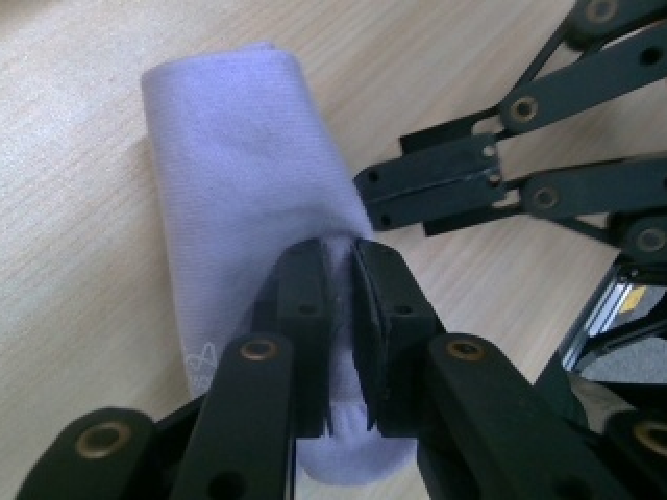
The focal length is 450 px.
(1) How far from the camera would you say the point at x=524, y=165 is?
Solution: 17.7 centimetres
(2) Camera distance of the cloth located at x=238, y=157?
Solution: 7.3 centimetres
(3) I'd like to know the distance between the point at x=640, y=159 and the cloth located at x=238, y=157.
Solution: 8.5 centimetres
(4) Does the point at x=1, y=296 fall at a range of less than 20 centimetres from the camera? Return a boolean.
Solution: true
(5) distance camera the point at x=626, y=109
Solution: 20.8 centimetres
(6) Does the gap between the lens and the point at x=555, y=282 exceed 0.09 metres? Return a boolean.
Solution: true
